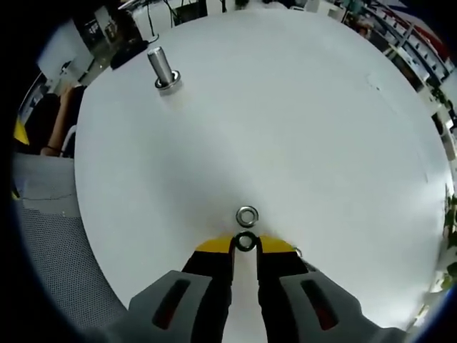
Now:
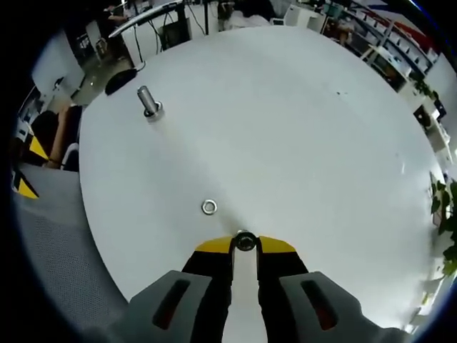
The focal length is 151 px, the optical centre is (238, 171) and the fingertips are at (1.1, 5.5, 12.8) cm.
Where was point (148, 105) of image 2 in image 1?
[161, 72]
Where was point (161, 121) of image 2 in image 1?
[176, 95]
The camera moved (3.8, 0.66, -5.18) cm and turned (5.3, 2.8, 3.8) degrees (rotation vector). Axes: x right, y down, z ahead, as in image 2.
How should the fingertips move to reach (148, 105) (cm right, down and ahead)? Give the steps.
In image 1: (161, 72)
Lens distortion: too large to triangulate
Depth by eye ≈ 19.4 cm
Right of the camera ≈ -14.6 cm
Down from the camera ≈ -10.7 cm
From the fingertips = (right, down, depth) − fingertips = (-14.6, -10.7, 19.4) − (1.1, 5.5, 12.8) = (-15.7, -16.2, 6.6) cm
Between the fingers? no
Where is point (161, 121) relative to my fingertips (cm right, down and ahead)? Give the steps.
In image 1: (176, 95)
Lens distortion: too large to triangulate
Depth by eye ≈ 22.2 cm
Right of the camera ≈ -13.2 cm
Down from the camera ≈ -8.5 cm
From the fingertips = (right, down, depth) − fingertips = (-13.2, -8.5, 22.2) − (1.1, 5.5, 12.8) = (-14.3, -14.0, 9.4) cm
Between the fingers? no
